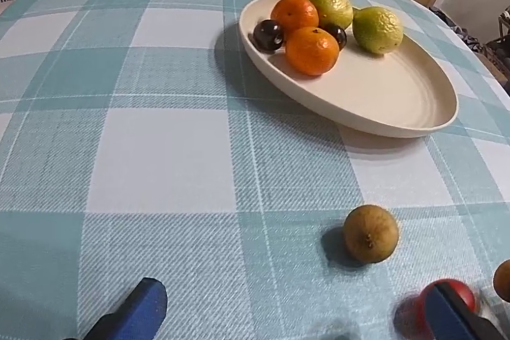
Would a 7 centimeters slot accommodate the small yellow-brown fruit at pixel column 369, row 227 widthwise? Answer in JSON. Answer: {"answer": true}
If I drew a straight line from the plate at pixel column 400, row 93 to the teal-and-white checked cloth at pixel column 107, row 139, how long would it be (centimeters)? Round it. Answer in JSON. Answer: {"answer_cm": 26}
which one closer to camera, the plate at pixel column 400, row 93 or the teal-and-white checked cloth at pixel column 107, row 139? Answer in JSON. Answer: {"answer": "teal-and-white checked cloth"}
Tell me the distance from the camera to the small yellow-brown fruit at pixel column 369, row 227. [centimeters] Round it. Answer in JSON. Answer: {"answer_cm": 16}
